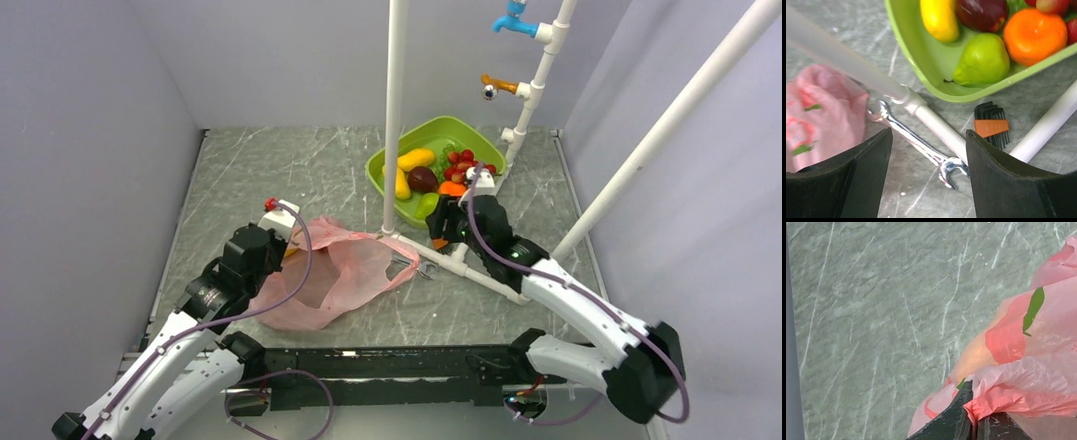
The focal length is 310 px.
[request] Which is the more distant of the surface at <800, 293> and the surface at <942, 380>?
[reply] surface at <800, 293>
[request] what is distance of the surface at <1057, 404> to the camera
I need it in centimetres.
[reply] 11.1
[request] distance the surface at <942, 380> and the surface at <924, 293>
I need it in centimetres.
[reply] 11.7
[request] Is it more than 23cm from the camera to the surface at <924, 293>? Yes or no?
[reply] yes
[request] Please compute the straight-line distance between the surface at <904, 260> and the surface at <800, 293>. I need it in centimetres.
[reply] 18.7
[request] I'd like to know the distance between the surface at <904, 230> and the surface at <922, 369>. I need it in centimetres.
[reply] 20.2
[request] Find the distance between the surface at <922, 369> and the camera. I need it in centimetres.
[reply] 38.6
[request] Please report the distance between the lens and the surface at <904, 260>. I need it in centimetres.
[reply] 44.5
